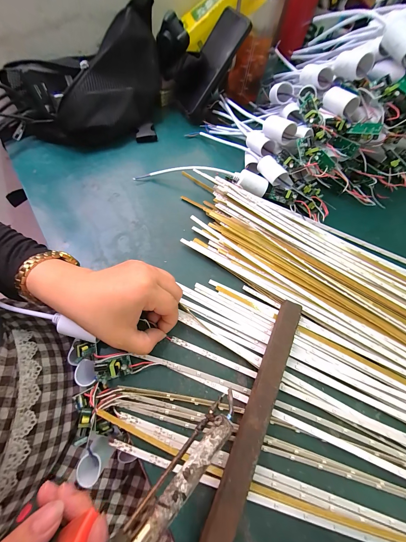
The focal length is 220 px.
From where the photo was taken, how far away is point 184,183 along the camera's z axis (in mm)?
349

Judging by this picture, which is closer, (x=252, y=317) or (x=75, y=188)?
(x=252, y=317)

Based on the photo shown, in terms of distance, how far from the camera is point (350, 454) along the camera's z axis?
226 millimetres

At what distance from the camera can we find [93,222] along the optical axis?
0.30 m

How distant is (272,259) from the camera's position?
286 mm

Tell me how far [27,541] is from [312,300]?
0.30m

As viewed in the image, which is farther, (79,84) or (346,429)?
(79,84)

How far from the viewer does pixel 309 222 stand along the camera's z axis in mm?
315

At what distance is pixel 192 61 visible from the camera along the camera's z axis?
0.34m

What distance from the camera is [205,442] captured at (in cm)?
16.6

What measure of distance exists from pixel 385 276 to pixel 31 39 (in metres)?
0.64

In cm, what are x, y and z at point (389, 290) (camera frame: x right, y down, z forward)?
(23.1, 2.0, 27.9)

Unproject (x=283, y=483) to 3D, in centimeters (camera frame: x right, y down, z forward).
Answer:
(7.1, 18.7, 21.5)

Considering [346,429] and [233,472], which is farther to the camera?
[346,429]

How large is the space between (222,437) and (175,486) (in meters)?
0.04

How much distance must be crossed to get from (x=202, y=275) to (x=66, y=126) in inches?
13.57

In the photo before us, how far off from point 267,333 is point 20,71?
1.740 feet

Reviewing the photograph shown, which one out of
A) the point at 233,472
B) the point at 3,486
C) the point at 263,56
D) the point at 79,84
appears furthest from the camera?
the point at 263,56

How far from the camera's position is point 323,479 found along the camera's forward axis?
21.9 centimetres

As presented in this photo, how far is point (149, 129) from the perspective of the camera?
1.236 ft

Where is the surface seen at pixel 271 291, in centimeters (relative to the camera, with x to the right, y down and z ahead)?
(8.5, 2.2, 27.7)

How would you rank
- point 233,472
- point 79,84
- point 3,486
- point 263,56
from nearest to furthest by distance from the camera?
point 233,472, point 3,486, point 79,84, point 263,56

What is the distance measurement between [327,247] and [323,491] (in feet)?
0.82
